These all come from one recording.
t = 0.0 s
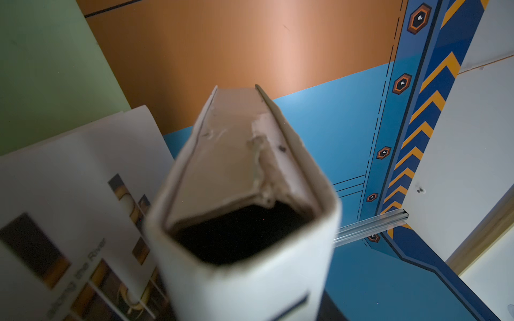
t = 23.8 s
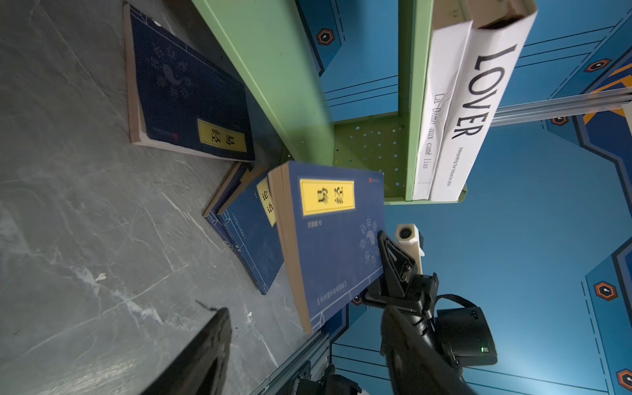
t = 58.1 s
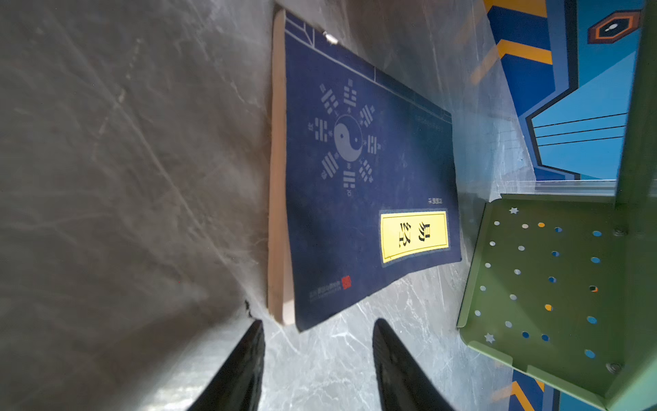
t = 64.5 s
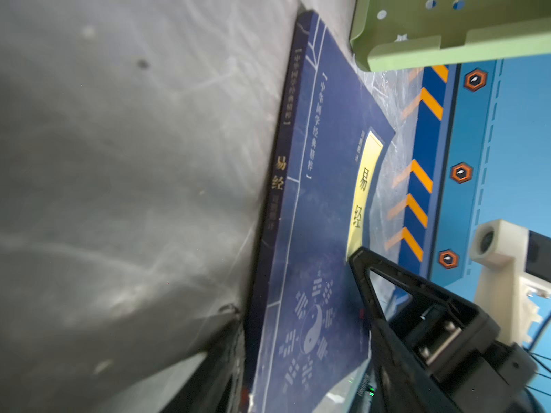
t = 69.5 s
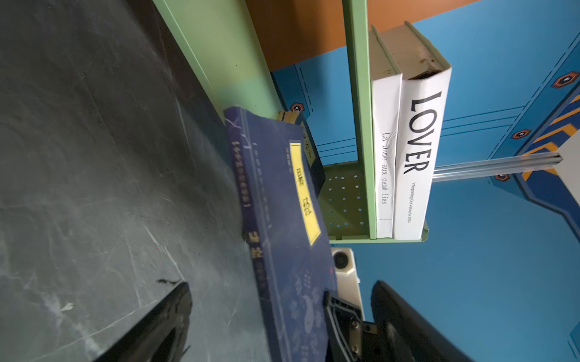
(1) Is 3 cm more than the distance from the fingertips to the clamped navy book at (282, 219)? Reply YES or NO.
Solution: NO
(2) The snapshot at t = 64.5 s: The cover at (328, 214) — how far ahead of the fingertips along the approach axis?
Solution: 5 cm
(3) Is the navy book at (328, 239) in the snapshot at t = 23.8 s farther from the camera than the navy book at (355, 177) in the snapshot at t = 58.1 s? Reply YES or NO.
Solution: YES
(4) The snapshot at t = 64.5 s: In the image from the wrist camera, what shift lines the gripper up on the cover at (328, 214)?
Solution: 1 cm right, 2 cm up
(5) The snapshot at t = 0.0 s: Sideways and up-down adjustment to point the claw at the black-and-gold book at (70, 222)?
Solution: 8 cm left, 3 cm up
